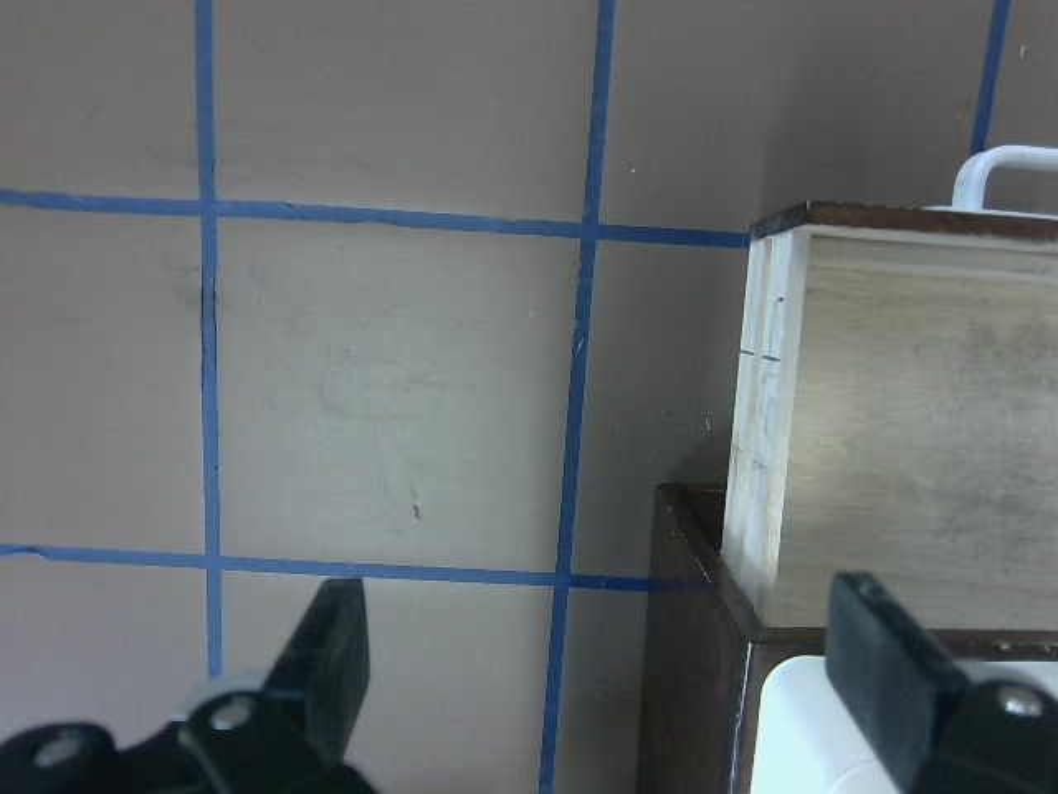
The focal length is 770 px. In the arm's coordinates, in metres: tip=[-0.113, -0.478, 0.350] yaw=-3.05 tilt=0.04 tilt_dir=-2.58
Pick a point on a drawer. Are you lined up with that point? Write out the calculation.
Drawer: pixel (911, 430)
Spot straight below the gripper: (551, 355)
Offset right in the image ~ 0.177 m
Offset up in the image ~ -0.026 m
Image right, in the arm's axes = (cos(yaw), sin(yaw)) = (cos(-3.05), sin(-3.05)) = (-0.996, -0.091)
Image up, in the arm's axes = (-sin(yaw), cos(yaw)) = (0.091, -0.996)
Move = offset right * image right + offset up * image up = 0.177 * (-0.996, -0.091) + (-0.026) * (0.091, -0.996) = (-0.179, 0.010) m
Target = tip + move = (-0.113, -0.478) + (-0.179, 0.010) = (-0.292, -0.468) m
Length of the move = sqrt((-0.179)**2 + 0.010**2) = 0.179 m
Lined up (within 0.02 m)? 0.179 >= 0.02, so no
